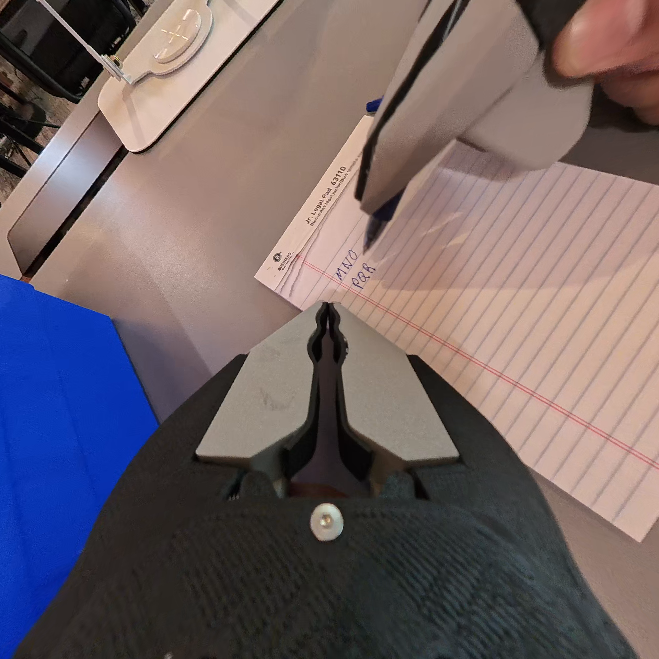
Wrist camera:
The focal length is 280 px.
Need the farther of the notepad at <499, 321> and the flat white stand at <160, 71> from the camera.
flat white stand

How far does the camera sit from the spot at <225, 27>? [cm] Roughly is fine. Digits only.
27

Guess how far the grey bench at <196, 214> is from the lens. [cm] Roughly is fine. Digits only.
22

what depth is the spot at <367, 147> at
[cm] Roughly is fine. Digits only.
11

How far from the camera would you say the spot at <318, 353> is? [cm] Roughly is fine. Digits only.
12

